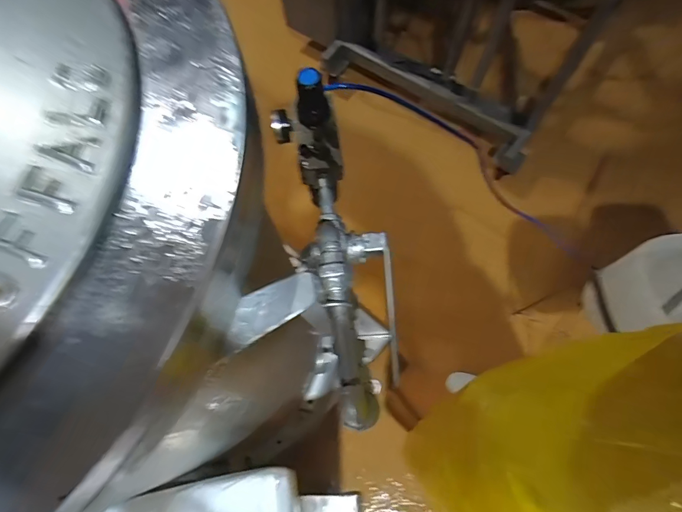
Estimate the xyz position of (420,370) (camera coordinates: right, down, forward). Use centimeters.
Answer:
(33.8, 48.8, 164.7)

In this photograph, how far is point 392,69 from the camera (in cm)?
178.9

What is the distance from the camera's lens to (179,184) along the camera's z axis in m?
0.28

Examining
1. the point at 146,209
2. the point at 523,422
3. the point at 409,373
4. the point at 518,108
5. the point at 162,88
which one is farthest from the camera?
the point at 518,108

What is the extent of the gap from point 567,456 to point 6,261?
0.97m

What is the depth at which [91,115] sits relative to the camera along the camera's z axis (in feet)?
0.95

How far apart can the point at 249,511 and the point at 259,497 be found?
2.5cm

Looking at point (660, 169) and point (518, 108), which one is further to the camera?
point (518, 108)

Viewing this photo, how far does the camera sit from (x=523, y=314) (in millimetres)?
1538

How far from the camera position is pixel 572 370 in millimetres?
900

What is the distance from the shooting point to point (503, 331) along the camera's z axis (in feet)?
5.56

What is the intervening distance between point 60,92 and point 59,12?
9.5 centimetres

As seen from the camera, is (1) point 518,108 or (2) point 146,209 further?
(1) point 518,108

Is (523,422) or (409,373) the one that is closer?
(523,422)

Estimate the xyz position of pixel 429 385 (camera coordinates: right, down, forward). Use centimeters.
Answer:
(37.6, 54.8, 163.8)

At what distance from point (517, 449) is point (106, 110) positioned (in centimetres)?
94.4

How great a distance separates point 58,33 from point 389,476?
152.3 centimetres

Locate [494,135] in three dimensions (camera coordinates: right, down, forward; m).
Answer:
(0.739, -0.582, 1.868)

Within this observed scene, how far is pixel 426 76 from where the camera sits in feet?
5.78

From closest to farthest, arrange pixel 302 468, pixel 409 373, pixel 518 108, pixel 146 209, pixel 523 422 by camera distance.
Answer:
pixel 146 209 → pixel 523 422 → pixel 302 468 → pixel 409 373 → pixel 518 108

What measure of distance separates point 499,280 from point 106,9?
1697 mm

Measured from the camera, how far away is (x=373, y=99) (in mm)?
1872

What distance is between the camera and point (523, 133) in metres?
1.61
